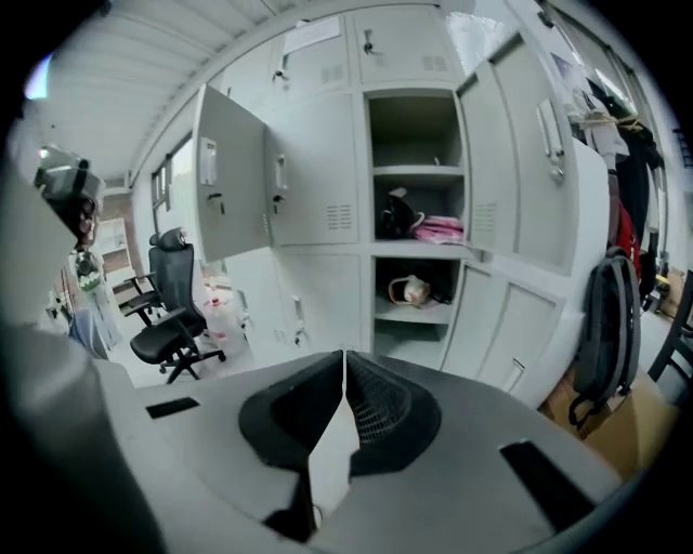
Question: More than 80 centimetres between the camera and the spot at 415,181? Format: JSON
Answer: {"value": false}

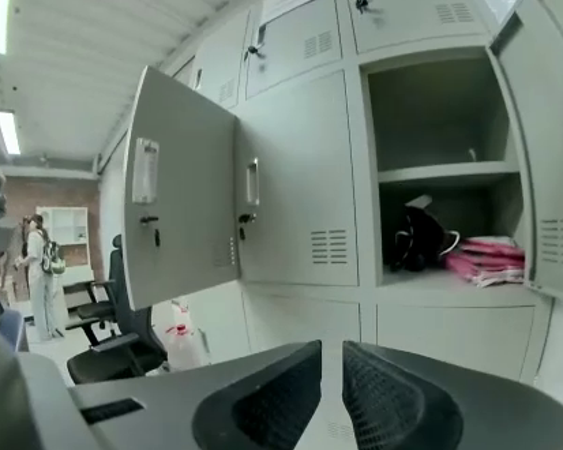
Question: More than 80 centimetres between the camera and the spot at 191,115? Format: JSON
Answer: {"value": false}

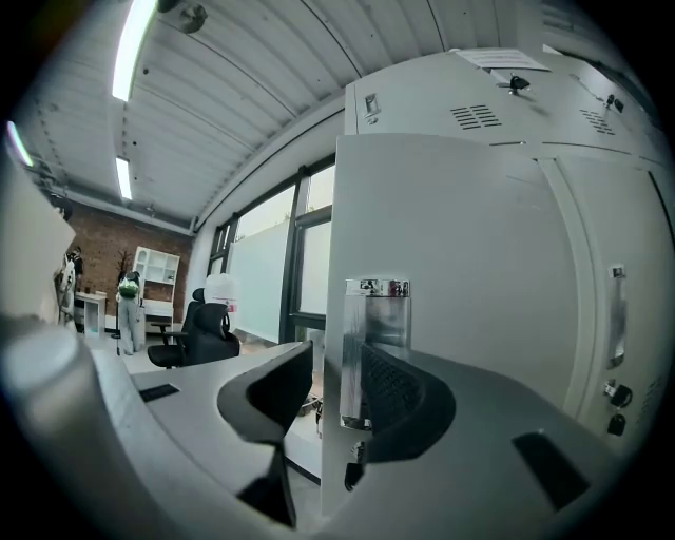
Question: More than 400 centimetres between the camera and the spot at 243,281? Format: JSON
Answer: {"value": false}

